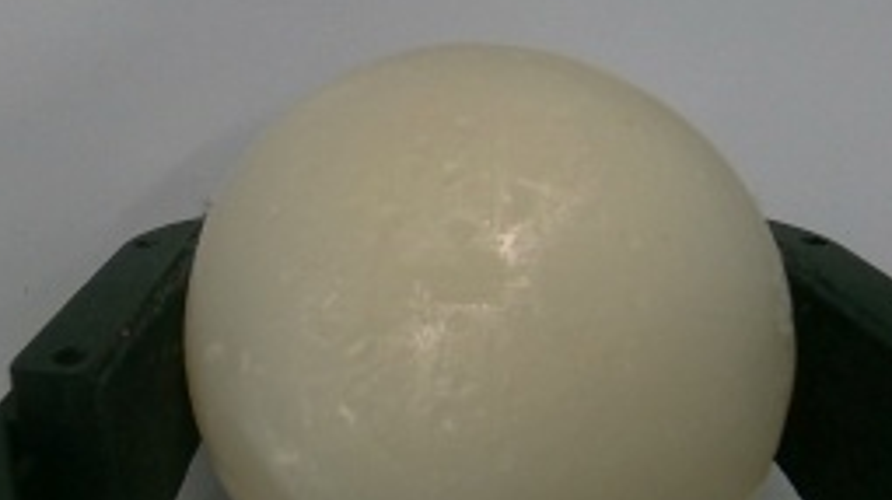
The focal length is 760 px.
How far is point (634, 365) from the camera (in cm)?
6.4
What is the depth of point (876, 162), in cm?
12.5
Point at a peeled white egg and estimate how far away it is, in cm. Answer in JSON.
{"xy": [491, 326], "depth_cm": 6.4}
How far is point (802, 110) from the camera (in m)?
0.129
